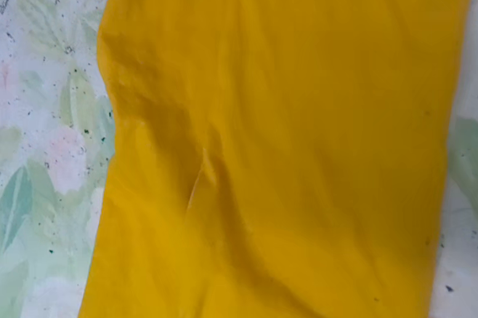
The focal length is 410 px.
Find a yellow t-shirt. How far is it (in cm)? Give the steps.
Location: (281, 33)
Edge pixels: (110, 96), (445, 143)
Apparent span = sqrt((445 - 110)**2 + (143 - 96)**2) = 338 px
True span ~ 18.0 cm
Distance = focal length * true span / apparent span = 410 * 18.0 / 338 = 21.8 cm
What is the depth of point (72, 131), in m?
0.260
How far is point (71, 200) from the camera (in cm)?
25.8
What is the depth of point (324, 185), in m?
0.208
